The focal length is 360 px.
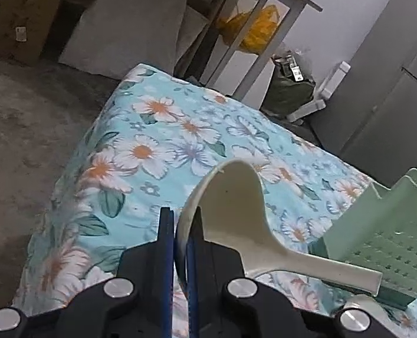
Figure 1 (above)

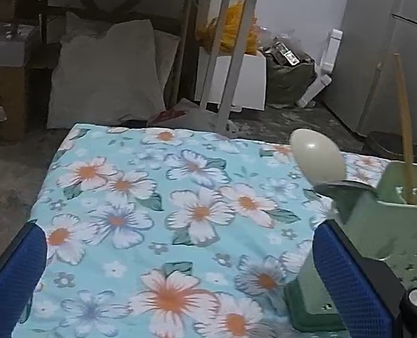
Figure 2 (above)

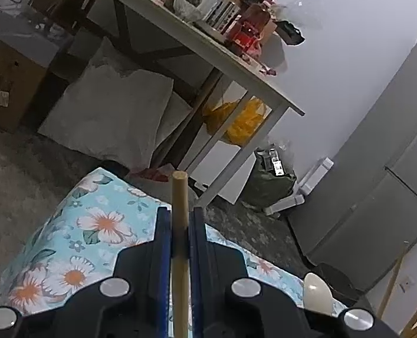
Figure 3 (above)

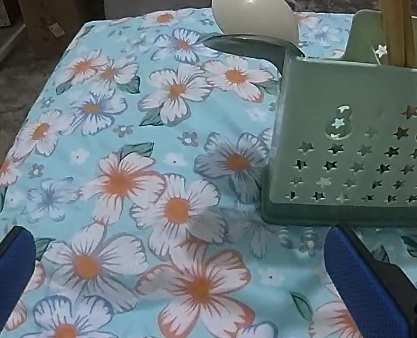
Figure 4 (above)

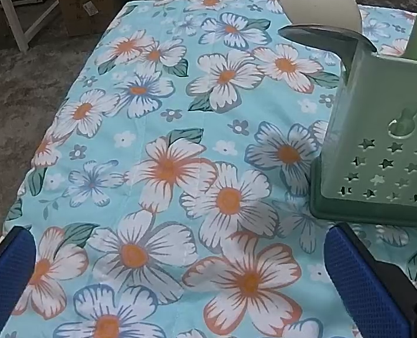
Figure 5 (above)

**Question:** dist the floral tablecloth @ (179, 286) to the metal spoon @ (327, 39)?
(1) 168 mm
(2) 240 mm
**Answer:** 1

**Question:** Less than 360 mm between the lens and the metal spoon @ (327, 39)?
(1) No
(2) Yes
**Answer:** 2

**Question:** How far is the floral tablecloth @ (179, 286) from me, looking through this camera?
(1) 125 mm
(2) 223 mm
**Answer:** 2

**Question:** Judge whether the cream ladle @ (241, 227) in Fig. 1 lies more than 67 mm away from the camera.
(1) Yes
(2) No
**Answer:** 1

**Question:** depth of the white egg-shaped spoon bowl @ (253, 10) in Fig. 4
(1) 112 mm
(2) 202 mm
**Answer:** 2

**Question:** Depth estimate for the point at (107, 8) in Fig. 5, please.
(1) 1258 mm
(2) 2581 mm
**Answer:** 1

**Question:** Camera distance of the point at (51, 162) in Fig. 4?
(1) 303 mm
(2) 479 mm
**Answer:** 1

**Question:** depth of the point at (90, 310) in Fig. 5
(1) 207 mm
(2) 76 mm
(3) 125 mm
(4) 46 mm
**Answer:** 1

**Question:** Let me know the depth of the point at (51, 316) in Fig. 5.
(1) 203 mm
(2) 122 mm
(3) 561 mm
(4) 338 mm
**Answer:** 1

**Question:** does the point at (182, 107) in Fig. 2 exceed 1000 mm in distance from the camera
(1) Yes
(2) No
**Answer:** 1

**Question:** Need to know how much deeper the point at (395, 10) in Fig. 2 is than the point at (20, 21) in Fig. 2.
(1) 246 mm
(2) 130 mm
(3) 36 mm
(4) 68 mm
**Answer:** 1

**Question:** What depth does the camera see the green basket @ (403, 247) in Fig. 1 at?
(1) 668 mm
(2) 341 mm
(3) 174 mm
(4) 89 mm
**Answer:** 2

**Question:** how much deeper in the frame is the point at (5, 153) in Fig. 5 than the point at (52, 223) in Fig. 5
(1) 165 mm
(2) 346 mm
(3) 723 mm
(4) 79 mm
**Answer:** 3

